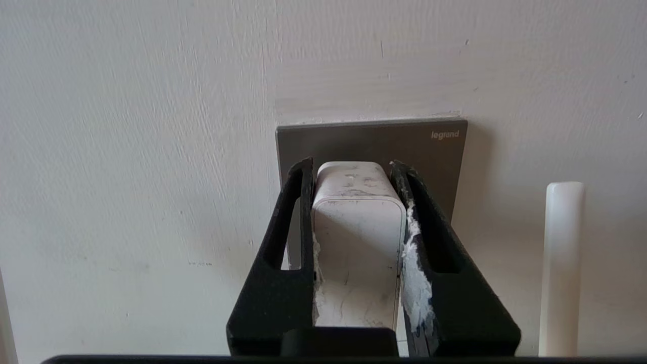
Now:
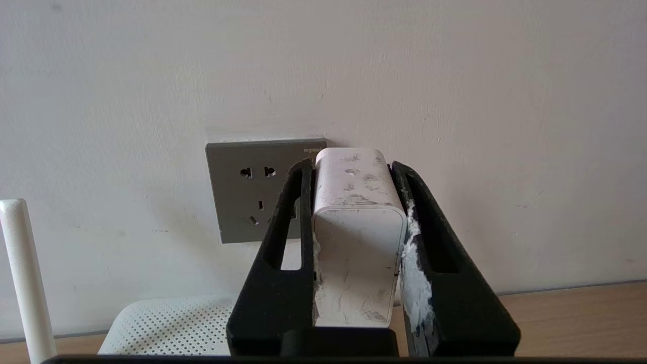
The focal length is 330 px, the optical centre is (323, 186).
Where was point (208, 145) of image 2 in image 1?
[279, 129]
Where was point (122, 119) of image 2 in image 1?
[146, 89]
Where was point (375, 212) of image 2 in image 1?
moved
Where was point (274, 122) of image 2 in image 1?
[384, 90]
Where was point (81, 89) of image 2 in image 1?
[84, 40]
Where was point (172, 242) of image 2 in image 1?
[216, 279]
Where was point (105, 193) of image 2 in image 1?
[122, 208]
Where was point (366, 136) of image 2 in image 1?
[525, 112]
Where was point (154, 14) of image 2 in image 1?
out of view
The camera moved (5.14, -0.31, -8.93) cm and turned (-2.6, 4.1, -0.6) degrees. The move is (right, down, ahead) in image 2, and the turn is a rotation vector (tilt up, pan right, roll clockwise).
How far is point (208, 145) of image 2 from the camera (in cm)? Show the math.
In image 1: (279, 129)
Lens distortion: small
Without the rotation = (279, 129) rotated by (2.6, -4.1, 0.6) degrees = (255, 112)
Shift in x = 255 - 208 = 47 px
Pixels from centre = 255 - 323 = -68 px
Depth = (focal length * move right - pixels from centre * move ahead) / shift = (330 * 5.14 - (-68) * (-8.93)) / 47 = (1696.2 - 607.24) / 47 = 1088.96 / 47 = 23.2 cm
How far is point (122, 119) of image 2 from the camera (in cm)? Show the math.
In image 1: (146, 89)
Lens distortion: small
Without the rotation = (146, 89) rotated by (2.6, -4.1, 0.6) degrees = (112, 66)
Shift in y = 66 - 119 = -53 px
Pixels from centre = 66 - 186 = -120 px
Depth = (focal length * move down - pixels from centre * move ahead) / shift = (330 * (-0.31) - (-120) * (-8.93)) / (-53) = (-102.3 - 1071.6) / (-53) = -1173.9 / (-53) = 22.1 cm
